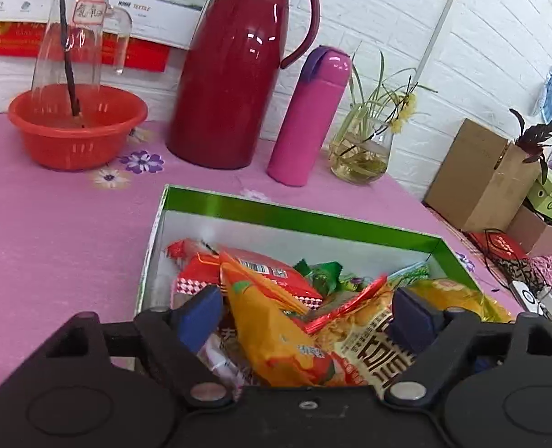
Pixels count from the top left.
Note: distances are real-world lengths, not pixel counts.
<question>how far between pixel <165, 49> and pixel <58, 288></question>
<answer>37.4 centimeters</answer>
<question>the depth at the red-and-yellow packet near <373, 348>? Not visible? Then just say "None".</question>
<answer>17.2 centimeters</answer>
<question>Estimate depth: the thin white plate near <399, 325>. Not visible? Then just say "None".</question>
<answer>None</answer>
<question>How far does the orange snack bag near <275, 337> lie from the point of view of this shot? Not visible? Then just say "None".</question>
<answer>13.2 centimeters</answer>
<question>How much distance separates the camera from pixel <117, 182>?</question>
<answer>35.6 centimeters</answer>
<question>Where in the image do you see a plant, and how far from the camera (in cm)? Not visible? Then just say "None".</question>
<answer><361, 154>, 54.3 centimeters</answer>
